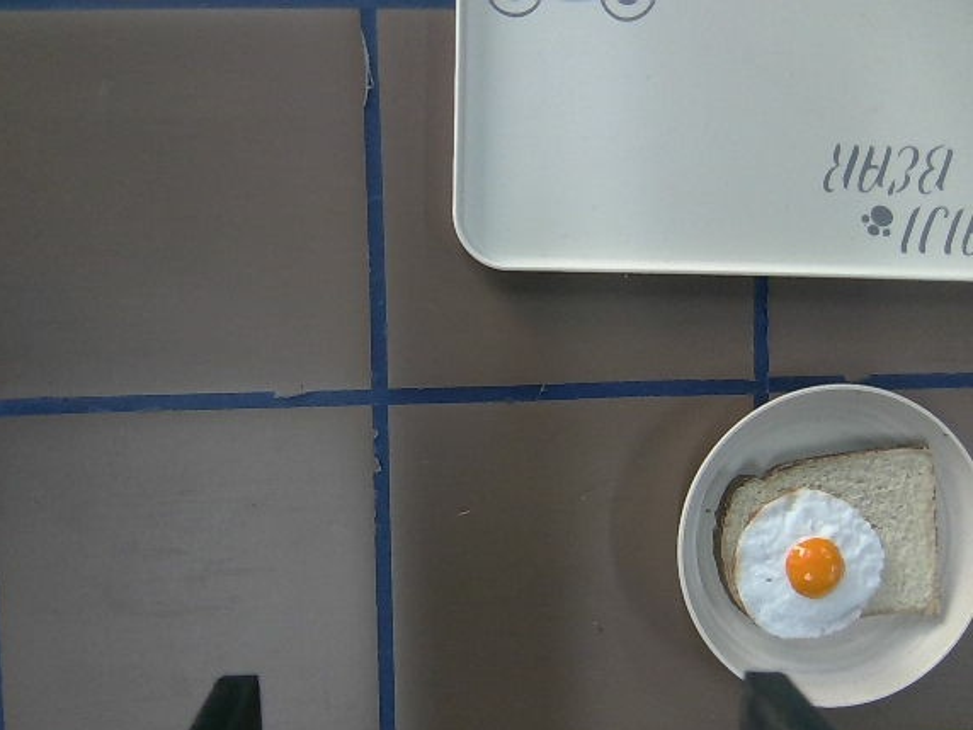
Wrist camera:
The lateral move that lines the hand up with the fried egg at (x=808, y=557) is 8.2 in to the right.
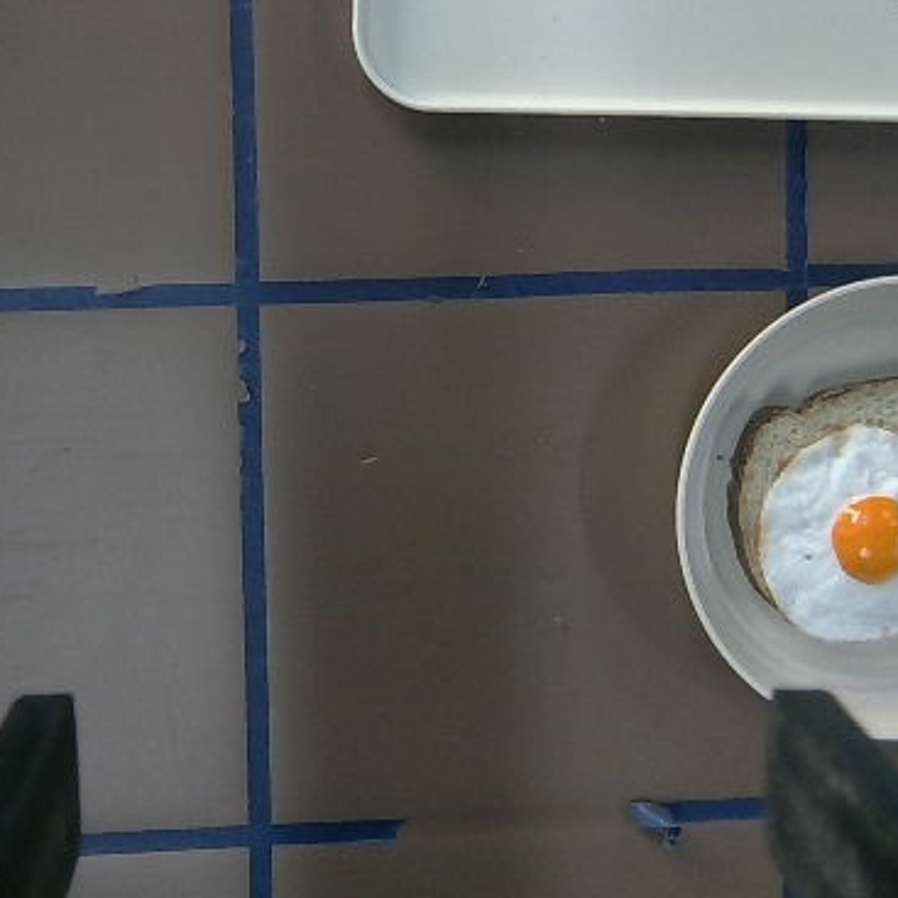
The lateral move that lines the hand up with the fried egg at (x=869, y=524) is 8.3 in to the right.
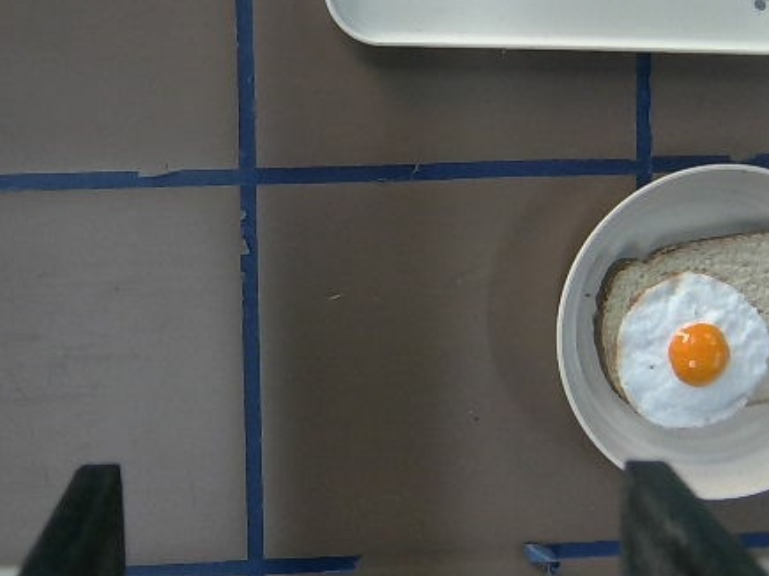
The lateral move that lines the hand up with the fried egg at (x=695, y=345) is 8.3 in to the right.
